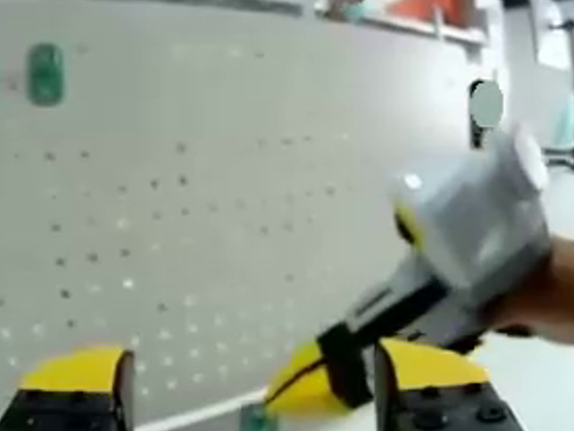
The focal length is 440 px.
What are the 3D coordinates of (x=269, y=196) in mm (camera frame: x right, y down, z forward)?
(-16, -17, 395)

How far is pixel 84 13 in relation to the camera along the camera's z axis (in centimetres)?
27.1

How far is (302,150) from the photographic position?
0.41 meters

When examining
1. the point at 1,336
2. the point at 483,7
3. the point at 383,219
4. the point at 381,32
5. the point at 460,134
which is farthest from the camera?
the point at 483,7

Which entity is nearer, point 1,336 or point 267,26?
point 1,336

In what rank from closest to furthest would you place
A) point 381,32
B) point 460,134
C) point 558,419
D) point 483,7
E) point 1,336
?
point 1,336 < point 558,419 < point 381,32 < point 460,134 < point 483,7

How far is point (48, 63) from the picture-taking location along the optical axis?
26.4 centimetres

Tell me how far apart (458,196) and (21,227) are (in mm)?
278

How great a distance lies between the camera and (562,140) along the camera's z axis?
1907 mm

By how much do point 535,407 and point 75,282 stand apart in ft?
1.40

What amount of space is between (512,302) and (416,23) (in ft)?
12.22

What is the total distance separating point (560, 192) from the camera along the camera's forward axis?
1333 mm

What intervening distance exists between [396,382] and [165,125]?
0.28 m

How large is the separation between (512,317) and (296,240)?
0.24m

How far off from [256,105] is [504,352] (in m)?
0.40

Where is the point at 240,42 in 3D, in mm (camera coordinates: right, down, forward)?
(-39, -145, 352)

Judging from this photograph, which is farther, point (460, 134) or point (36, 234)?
point (460, 134)

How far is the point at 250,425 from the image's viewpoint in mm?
252

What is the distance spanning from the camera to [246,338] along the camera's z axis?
1.338 feet

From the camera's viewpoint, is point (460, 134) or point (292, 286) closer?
point (292, 286)

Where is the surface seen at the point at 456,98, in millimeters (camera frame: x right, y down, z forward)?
(234, -150, 556)

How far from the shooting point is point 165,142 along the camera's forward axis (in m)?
0.33

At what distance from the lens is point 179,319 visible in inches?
14.27
